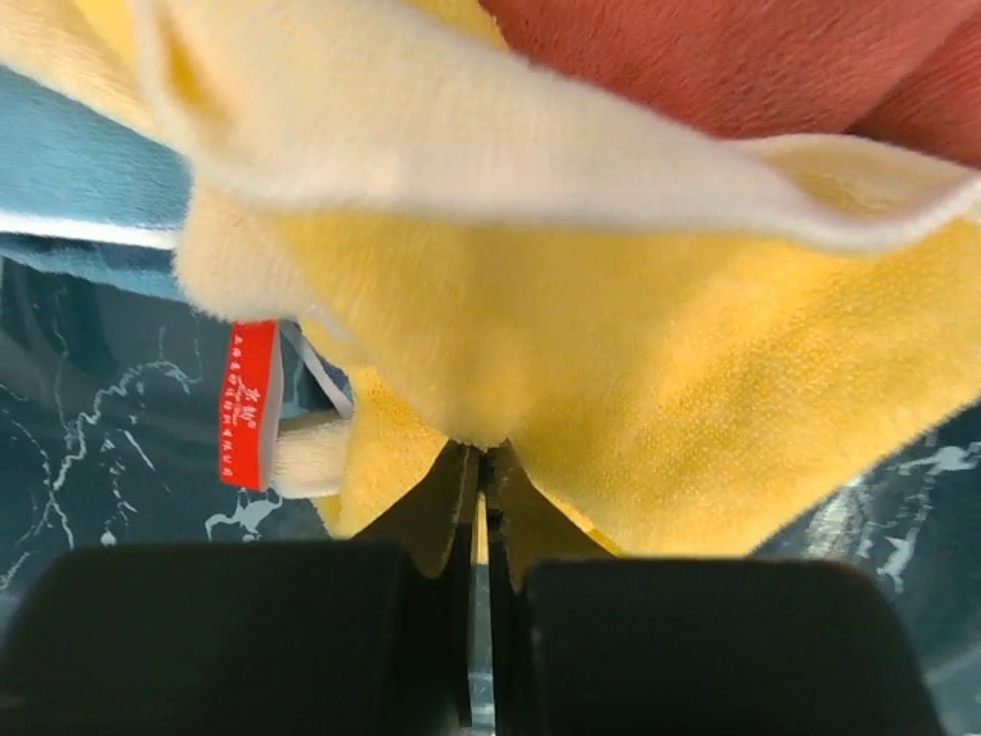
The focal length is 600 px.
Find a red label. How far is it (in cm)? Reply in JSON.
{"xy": [249, 404], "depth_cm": 17.5}
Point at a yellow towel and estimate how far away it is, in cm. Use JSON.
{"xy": [644, 368], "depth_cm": 12.2}
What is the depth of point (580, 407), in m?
0.126
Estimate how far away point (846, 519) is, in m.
0.208
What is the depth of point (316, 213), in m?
0.104
